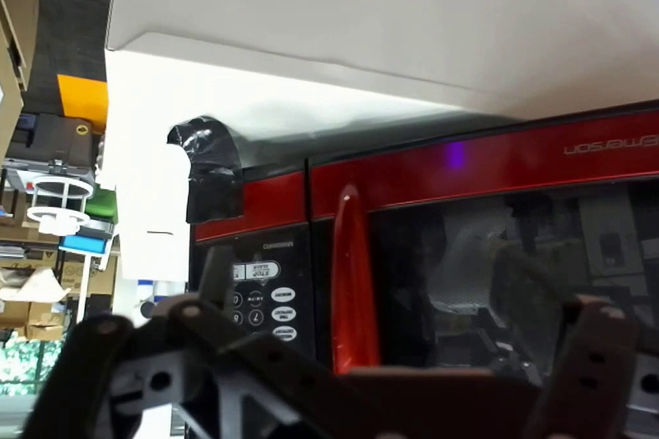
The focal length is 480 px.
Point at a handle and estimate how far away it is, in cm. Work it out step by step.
Position in the image: (352, 283)
Edges: (330, 279), (372, 276)
Apparent span = sqrt((372 - 330)**2 + (279 - 276)**2) = 42 px
Actual span ~ 2.5 cm
Distance from the camera = focal length * actual span / apparent span = 480 * 2.5 / 42 = 28.6 cm
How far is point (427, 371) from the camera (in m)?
0.098
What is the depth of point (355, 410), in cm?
7.5
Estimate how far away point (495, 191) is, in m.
0.280
